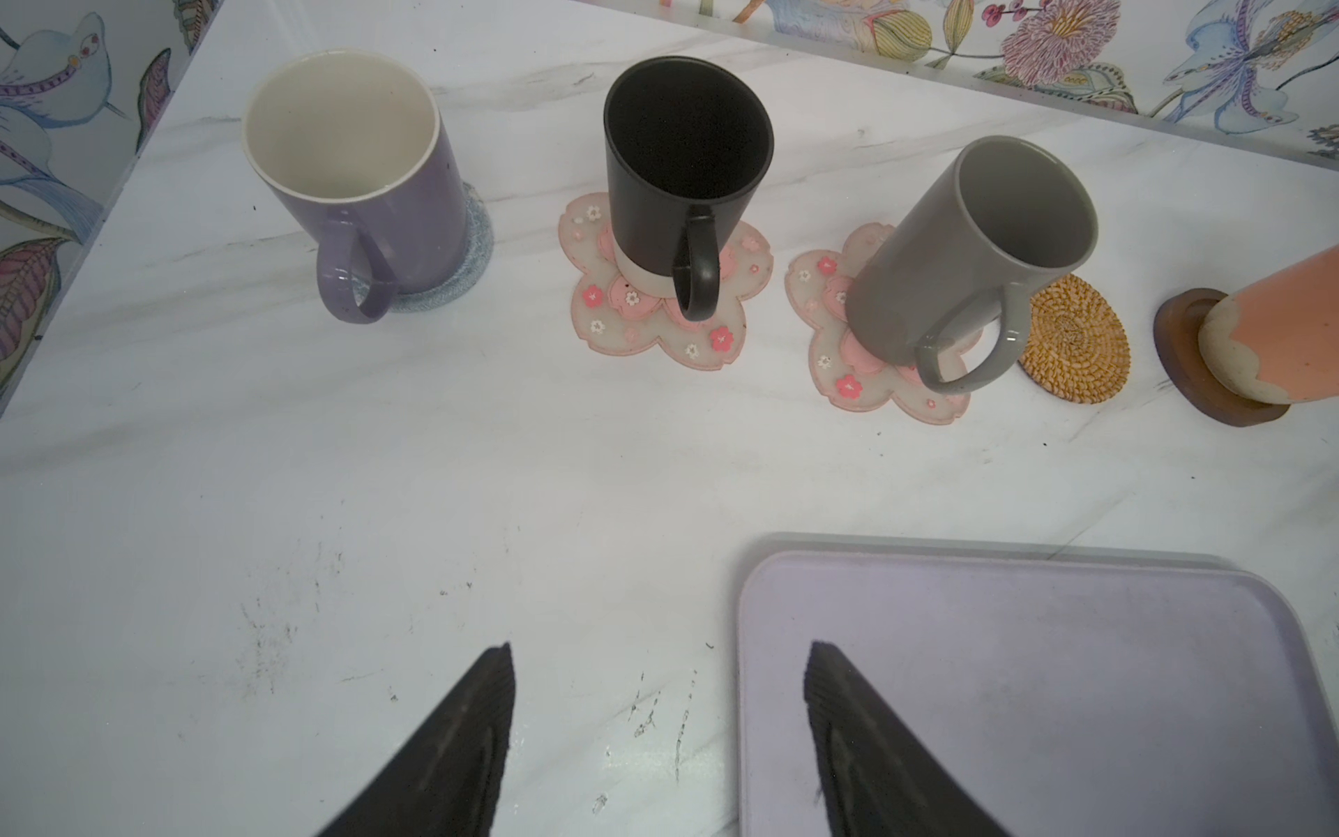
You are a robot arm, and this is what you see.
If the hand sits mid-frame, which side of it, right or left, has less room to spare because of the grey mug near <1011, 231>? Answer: right
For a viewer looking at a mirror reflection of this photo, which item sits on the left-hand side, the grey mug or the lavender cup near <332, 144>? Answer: the grey mug
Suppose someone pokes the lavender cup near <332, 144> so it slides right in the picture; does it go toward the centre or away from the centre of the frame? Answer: toward the centre
